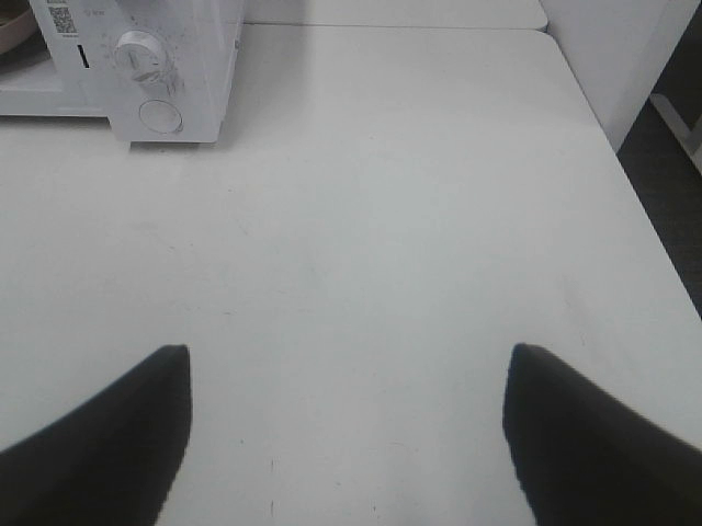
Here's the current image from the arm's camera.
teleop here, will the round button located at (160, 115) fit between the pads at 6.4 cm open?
yes
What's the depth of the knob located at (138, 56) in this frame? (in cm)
42.3 cm
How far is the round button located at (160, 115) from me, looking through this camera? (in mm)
485 mm
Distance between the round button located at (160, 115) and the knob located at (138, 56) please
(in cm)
6.9 cm
